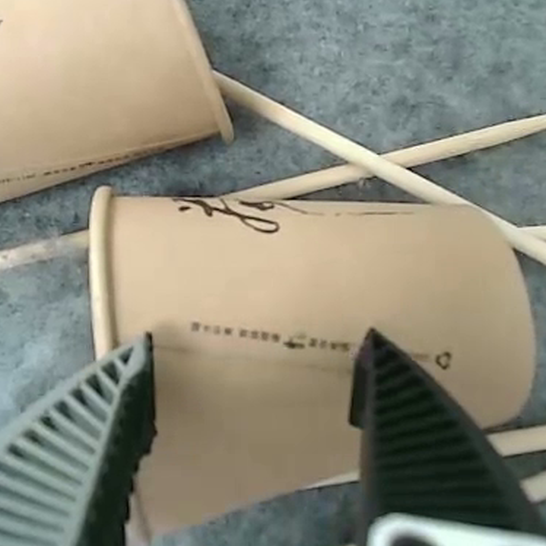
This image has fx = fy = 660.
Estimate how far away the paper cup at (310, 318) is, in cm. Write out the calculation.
Physical size: about 6.2 cm
Opposite edges: (289, 201), (341, 480)
Size in pixels = sqrt((341 - 289)^2 + (480 - 201)^2) = 284 px
Depth = focal length * physical size / size in pixels = 660 * 6.2 / 284 = 14.4 cm
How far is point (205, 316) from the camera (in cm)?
13.5
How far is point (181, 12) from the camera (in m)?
0.146
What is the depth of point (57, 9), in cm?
14.7
